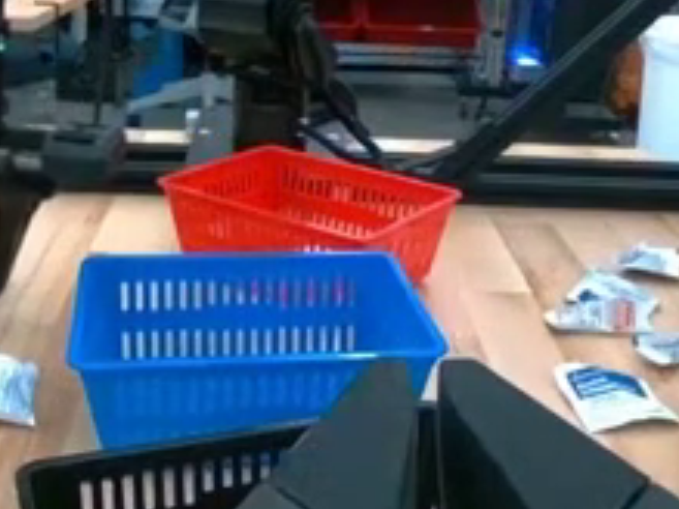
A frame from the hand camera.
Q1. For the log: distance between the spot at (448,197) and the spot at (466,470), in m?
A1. 0.518 meters

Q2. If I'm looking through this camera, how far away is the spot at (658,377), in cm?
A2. 52.5 centimeters

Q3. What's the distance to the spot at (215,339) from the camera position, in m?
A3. 0.494 meters

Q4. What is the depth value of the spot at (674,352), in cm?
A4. 54.8 centimeters

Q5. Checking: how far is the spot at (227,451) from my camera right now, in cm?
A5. 34.4 centimeters

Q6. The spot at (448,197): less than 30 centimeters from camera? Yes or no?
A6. No

